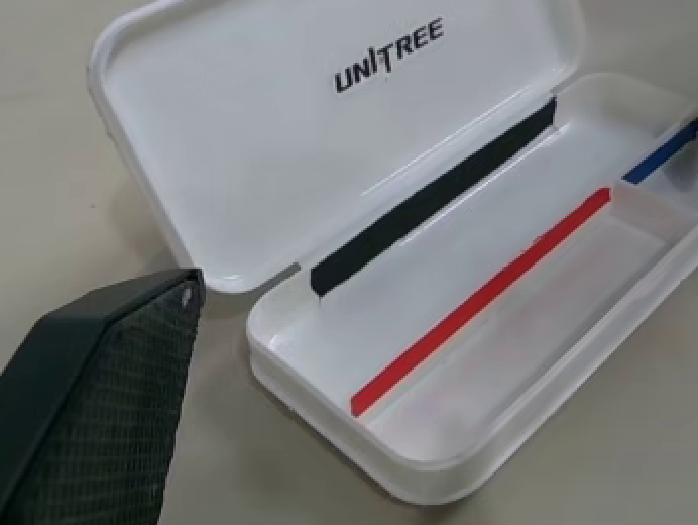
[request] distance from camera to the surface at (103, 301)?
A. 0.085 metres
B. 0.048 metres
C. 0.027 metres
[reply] A
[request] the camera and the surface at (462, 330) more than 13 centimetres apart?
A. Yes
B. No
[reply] A
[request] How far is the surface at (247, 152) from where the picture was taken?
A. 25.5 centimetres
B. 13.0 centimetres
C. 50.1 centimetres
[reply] A
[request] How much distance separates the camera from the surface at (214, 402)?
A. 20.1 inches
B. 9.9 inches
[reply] B
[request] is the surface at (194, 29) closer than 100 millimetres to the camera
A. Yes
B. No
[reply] B
